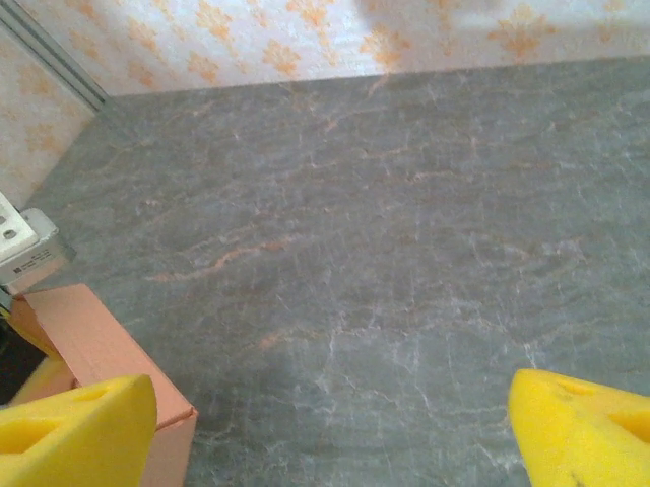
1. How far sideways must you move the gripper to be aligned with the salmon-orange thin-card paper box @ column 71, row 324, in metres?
Left by 0.162 m
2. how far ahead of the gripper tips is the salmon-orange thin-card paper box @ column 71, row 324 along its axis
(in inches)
5.1 in
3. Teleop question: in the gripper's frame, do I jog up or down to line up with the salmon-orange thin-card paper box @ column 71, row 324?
Down
